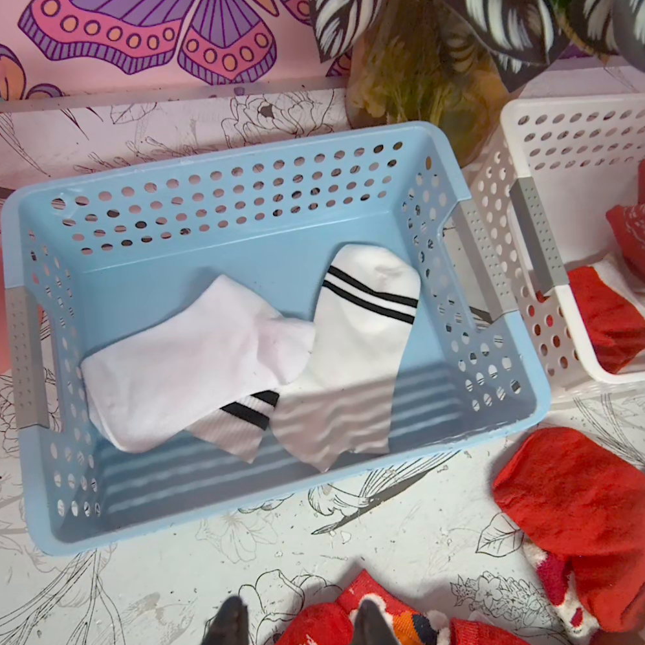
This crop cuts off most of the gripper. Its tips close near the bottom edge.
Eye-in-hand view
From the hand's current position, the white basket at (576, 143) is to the right.
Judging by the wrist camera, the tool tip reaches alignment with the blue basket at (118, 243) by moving up.
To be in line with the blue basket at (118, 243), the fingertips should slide 0.139 m left.
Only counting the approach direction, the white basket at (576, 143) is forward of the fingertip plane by 0.348 m.
